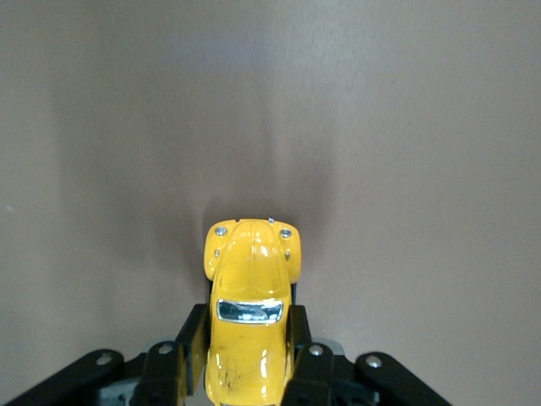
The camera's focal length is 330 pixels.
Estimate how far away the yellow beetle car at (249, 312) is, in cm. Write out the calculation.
Actual size ≈ 3.2 cm
Endpoints: (210, 312), (287, 312)
Size in the image = 287 - 210 = 77 px
Depth = focal length * actual size / size in the image = 330 * 3.2 / 77 = 13.7 cm
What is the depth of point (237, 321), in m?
0.134
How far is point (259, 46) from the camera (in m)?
0.161
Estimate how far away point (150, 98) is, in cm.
16.3
